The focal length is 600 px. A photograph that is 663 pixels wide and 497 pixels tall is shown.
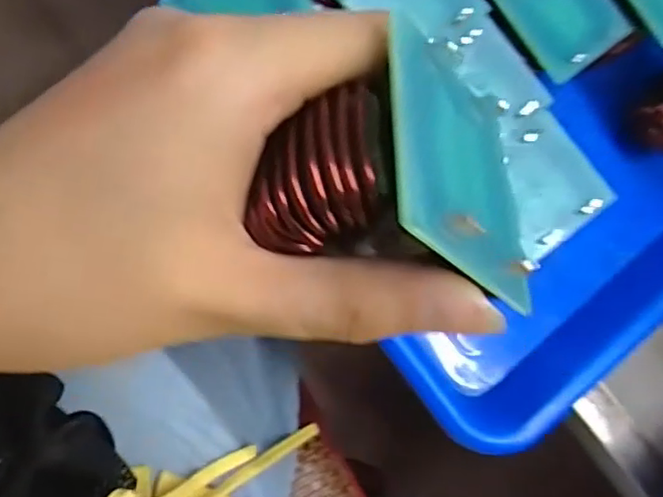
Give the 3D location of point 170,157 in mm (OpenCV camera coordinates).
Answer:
(-28, -16, 99)

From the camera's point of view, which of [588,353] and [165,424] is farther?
[165,424]

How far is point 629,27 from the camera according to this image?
0.28 m

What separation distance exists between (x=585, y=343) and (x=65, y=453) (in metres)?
0.26

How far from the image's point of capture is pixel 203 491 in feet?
1.28

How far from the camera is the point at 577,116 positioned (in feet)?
1.10

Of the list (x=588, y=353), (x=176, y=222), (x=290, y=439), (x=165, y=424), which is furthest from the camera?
(x=290, y=439)

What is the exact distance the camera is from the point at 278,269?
11.0 cm

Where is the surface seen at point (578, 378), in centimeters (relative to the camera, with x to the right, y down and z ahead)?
(10.4, 5.7, 28.2)

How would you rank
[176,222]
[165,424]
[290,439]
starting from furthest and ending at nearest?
[290,439], [165,424], [176,222]

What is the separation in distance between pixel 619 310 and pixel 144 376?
287mm

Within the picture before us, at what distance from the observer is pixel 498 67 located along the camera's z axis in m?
0.26

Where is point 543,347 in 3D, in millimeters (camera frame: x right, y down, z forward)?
(96, 47, 301)

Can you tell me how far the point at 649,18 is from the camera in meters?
0.29

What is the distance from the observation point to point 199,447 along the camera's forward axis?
0.41m

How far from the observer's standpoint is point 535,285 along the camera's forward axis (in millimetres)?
320

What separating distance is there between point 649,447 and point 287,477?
266 millimetres

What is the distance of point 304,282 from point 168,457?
0.33 meters

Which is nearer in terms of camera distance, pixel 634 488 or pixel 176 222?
pixel 176 222

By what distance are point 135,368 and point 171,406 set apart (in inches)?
1.45

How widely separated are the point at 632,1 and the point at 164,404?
1.146 feet

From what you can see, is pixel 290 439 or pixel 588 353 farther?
pixel 290 439

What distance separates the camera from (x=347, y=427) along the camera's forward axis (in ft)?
3.05
